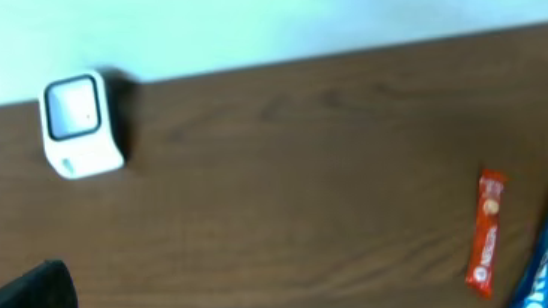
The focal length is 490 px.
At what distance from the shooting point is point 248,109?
0.701 meters

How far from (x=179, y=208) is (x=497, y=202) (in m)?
0.396

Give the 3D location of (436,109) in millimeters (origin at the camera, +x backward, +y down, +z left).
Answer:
(-653, -61, -225)

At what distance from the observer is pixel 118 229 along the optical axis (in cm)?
64.5

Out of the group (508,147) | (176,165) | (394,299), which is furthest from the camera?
(176,165)

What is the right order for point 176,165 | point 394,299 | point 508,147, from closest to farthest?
point 394,299 → point 508,147 → point 176,165

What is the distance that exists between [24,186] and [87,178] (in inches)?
3.56

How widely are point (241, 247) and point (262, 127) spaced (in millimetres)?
170

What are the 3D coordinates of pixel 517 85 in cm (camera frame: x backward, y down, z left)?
(-65.1, -9.5, -34.1)

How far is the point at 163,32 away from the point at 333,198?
1.053ft

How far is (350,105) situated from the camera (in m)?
0.678

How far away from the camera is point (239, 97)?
2.341 ft

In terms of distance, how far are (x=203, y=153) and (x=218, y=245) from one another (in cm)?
13.5

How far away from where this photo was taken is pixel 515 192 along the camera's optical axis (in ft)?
1.914

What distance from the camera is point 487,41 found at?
694 millimetres

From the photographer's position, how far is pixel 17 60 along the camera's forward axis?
694 millimetres

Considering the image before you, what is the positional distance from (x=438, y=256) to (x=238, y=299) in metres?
0.237

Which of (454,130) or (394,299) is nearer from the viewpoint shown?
(394,299)

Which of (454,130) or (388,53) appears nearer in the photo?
(454,130)

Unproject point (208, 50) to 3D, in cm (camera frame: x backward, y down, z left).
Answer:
(-69.9, -15.1, 9.4)

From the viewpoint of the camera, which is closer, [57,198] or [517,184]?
[517,184]

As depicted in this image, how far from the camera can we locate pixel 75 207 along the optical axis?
0.671 m

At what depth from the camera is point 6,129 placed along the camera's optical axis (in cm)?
75.4
